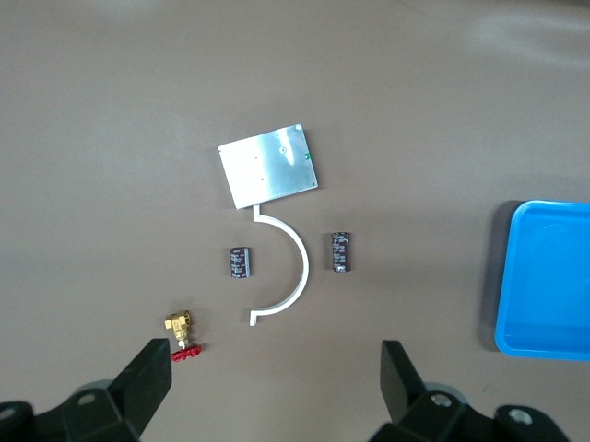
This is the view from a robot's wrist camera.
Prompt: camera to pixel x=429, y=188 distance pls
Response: About 58.9 cm from the camera.

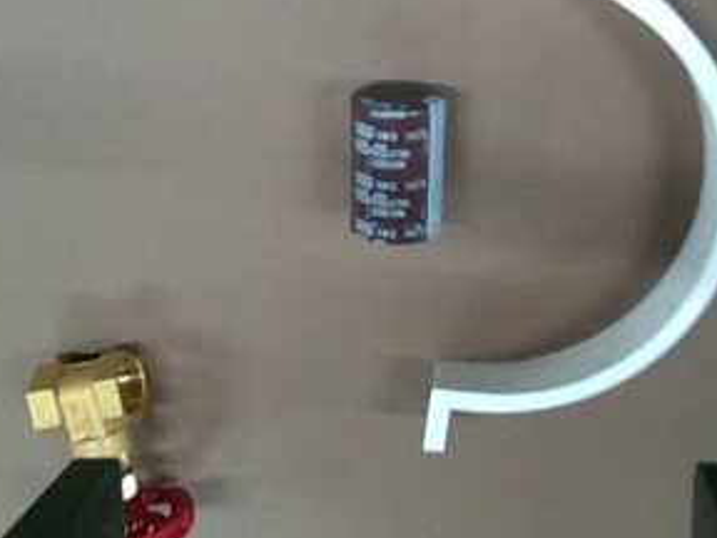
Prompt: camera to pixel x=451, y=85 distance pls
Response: About 31.0 cm from the camera.

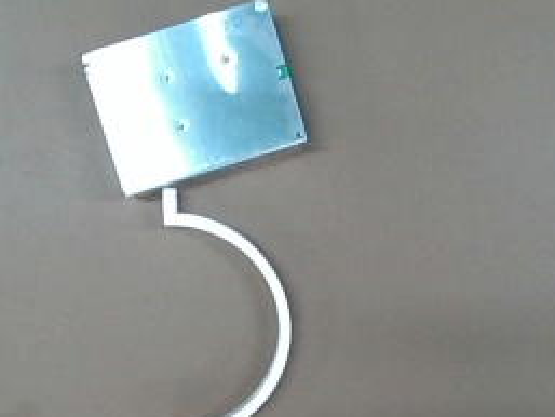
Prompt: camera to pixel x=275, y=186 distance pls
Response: About 61.5 cm from the camera.

